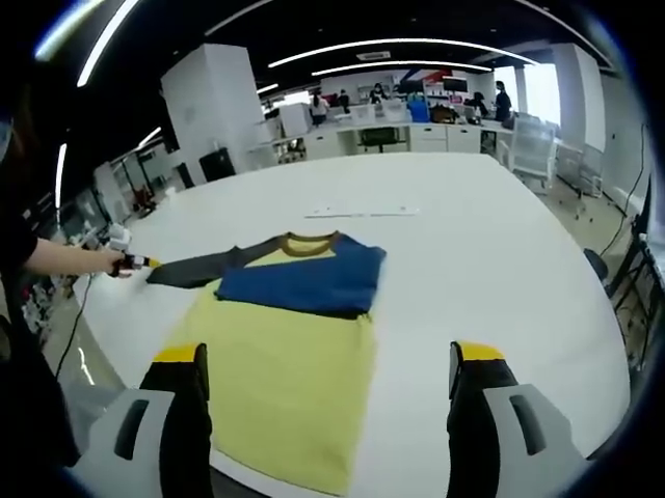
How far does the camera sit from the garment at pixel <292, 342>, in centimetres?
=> 28.7
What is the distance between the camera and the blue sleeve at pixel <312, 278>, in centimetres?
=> 37.9
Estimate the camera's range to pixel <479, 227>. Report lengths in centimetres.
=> 40.3
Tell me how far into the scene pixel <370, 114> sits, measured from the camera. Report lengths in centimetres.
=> 200.9
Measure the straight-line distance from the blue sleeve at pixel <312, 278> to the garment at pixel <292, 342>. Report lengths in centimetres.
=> 12.5
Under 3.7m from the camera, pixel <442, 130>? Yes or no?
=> yes
